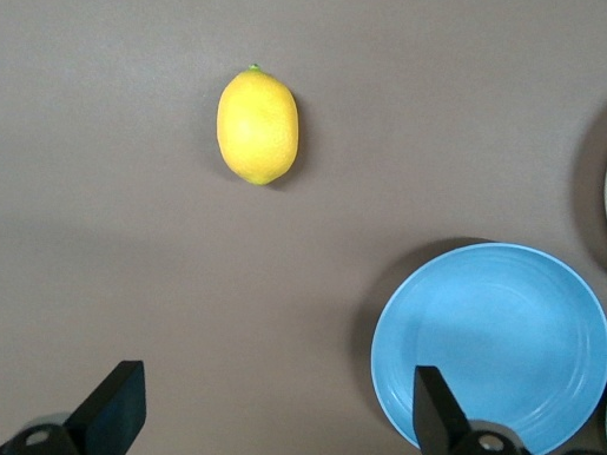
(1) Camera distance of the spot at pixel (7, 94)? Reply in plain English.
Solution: 390 millimeters or so.
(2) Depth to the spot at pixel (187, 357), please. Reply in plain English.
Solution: It's roughly 420 millimeters from the lens.
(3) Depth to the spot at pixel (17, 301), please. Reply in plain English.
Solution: Maybe 419 millimeters.
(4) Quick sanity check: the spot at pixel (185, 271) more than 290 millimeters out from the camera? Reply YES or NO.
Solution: YES
